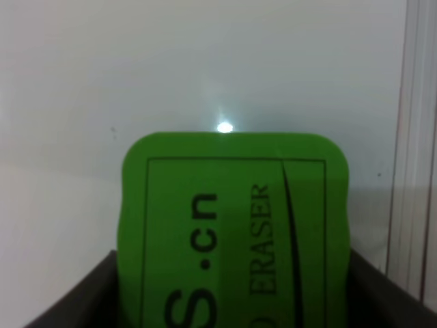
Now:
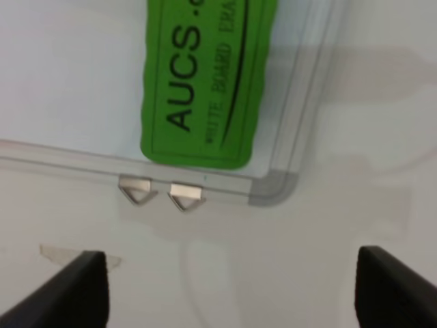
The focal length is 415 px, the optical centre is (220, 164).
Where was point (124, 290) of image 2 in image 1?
out of view
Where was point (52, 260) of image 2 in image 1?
out of view
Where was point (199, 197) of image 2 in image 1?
out of view
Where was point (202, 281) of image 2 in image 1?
out of view
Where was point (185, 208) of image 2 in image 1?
out of view
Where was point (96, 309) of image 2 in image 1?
on the gripper
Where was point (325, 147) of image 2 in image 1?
out of view
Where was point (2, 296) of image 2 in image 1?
out of view
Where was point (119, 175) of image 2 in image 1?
out of view
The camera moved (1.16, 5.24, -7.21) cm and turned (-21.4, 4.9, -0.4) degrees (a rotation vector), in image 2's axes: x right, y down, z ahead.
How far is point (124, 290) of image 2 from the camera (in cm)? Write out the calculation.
Same point in image 1: out of view, so can't triangulate
Estimated depth ≈ 29.6 cm
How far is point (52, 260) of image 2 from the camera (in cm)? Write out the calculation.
Same point in image 1: out of view, so can't triangulate
Estimated depth ≈ 28.8 cm
